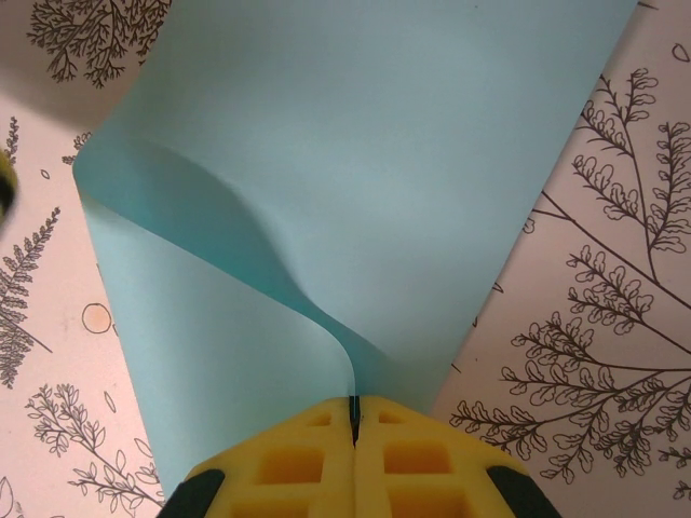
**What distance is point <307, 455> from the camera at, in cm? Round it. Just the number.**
7

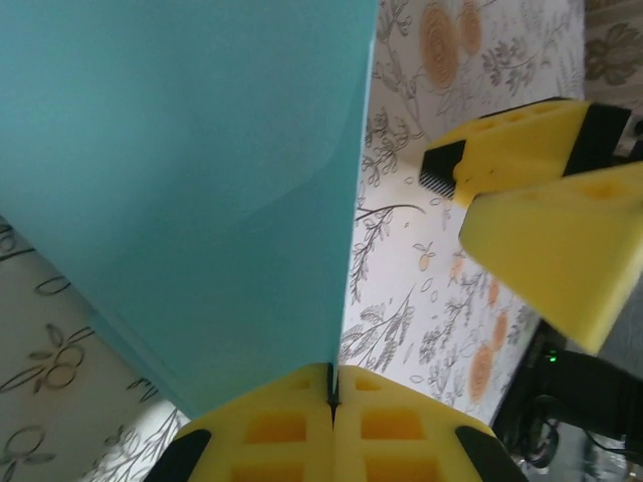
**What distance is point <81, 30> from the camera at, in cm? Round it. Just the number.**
8

